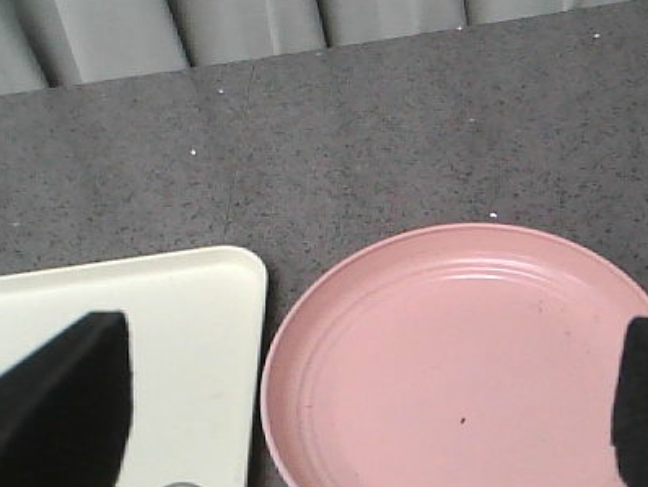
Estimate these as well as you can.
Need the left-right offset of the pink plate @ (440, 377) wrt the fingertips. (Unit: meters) My estimate is 0.033 meters right.
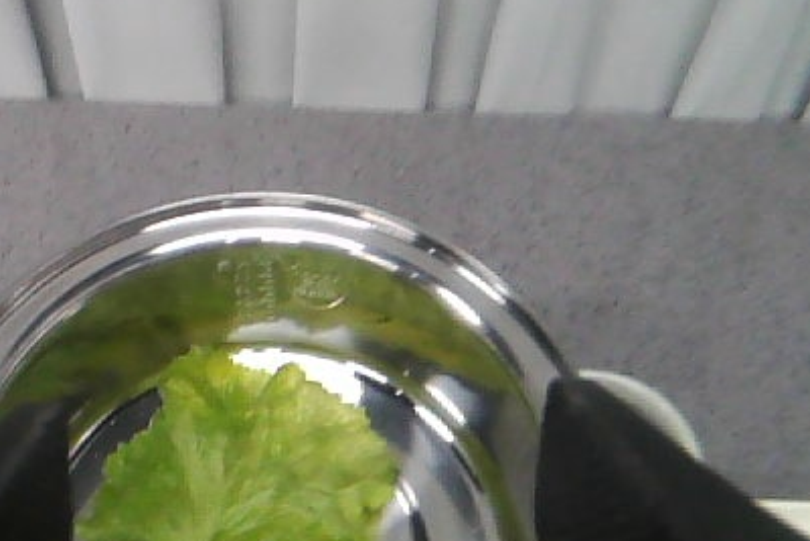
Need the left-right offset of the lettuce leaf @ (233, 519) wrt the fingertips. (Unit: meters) My estimate is 0.022 meters left.
